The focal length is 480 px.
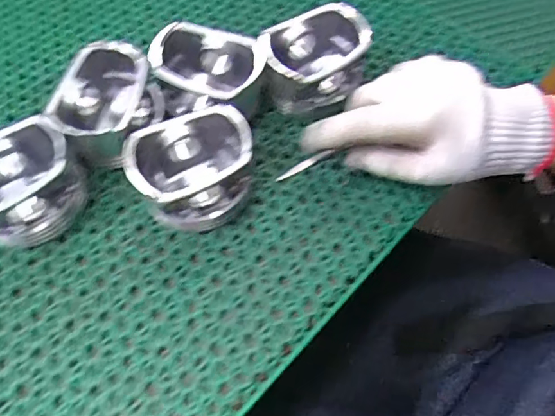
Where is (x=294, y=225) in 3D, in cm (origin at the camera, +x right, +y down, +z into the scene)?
(1.2, 1.2, 33.4)

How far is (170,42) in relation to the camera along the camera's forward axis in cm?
35.1

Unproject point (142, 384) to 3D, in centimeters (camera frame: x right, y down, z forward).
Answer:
(-7.8, 10.3, 28.2)

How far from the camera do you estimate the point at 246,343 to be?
11.61 inches

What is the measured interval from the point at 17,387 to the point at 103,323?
0.190 feet

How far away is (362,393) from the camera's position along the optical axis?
0.474 metres

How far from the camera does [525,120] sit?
12.50 inches

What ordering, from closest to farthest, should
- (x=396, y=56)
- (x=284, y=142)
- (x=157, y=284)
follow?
(x=157, y=284) < (x=284, y=142) < (x=396, y=56)

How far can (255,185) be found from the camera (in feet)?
1.141

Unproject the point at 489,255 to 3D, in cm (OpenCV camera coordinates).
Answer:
(23.1, 5.2, 54.0)

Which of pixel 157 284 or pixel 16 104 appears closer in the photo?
pixel 157 284

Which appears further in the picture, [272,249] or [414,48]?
[414,48]

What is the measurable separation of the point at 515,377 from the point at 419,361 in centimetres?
11.8

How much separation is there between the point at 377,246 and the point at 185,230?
129 mm

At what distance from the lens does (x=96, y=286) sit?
12.10 inches

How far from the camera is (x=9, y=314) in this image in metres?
0.296

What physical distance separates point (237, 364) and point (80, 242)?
0.436 feet

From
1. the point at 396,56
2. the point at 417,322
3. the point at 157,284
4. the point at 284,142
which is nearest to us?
the point at 157,284

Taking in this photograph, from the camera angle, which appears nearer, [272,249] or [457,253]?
[272,249]

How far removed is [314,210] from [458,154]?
0.327 ft

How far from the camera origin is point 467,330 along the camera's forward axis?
48.4 cm

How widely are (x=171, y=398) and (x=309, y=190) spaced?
0.163 meters

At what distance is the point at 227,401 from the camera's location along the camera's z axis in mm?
280
